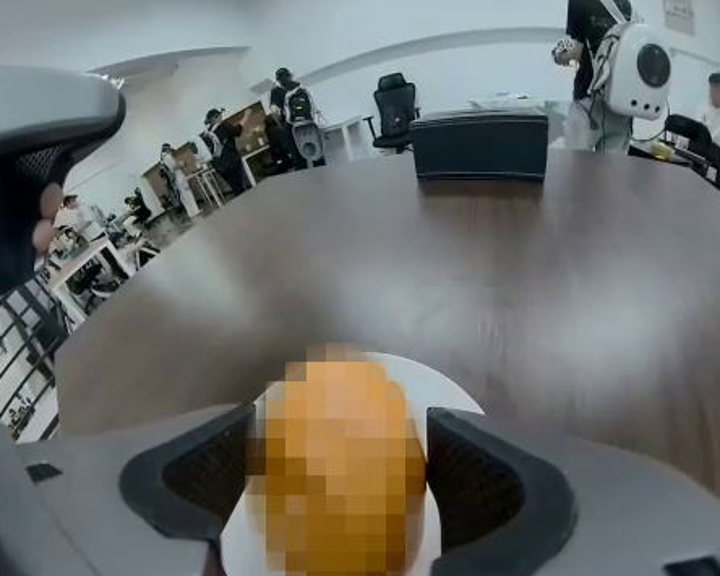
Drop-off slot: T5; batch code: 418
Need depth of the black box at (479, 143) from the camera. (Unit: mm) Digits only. 329
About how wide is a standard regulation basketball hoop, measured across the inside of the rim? About 46 cm (18 inches)
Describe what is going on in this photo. A gripper's two jaws are around a pixelated orange object above a white dish on a brown table. A dark box sits at the far side of the table. Behind it is a bright room with several people, some wearing backpacks.
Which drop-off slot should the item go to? Slot T5
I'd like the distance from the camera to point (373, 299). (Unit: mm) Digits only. 224
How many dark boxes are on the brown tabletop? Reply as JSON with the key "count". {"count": 1}
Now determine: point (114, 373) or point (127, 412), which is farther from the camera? point (114, 373)
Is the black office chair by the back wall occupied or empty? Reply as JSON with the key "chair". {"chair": "empty"}
